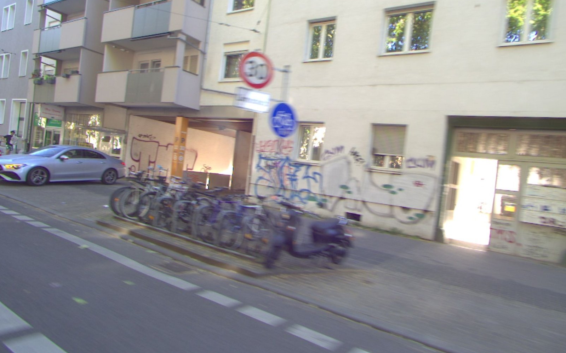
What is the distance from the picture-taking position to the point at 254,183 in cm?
1321

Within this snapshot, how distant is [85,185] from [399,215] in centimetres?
1196

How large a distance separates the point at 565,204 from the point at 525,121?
2188 millimetres

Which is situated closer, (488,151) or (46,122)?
(488,151)

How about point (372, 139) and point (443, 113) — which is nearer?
point (443, 113)

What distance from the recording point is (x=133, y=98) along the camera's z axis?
51.7ft

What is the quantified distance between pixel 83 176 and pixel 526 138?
48.8 ft

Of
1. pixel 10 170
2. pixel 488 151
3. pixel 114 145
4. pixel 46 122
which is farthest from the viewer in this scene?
pixel 46 122

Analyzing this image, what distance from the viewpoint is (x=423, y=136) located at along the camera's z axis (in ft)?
31.8

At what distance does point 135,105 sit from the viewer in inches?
675

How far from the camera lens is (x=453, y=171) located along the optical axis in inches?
399

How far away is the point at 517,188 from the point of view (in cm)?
878

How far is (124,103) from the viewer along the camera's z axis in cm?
1614

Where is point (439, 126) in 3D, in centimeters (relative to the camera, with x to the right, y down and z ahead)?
(437, -134, 948)

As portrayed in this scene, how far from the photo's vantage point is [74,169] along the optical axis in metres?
13.5

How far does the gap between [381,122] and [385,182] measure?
5.80ft

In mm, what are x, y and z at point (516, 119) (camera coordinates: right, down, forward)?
(5971, -1397, 8520)

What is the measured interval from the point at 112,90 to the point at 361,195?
41.6 feet

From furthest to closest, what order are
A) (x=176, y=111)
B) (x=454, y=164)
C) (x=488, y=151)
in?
(x=176, y=111), (x=454, y=164), (x=488, y=151)

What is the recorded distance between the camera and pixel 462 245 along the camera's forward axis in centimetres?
965

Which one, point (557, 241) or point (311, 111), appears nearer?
point (557, 241)

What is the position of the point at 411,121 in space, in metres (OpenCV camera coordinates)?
(3.74, -1.54, 9.91)

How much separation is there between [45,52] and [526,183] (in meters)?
24.3
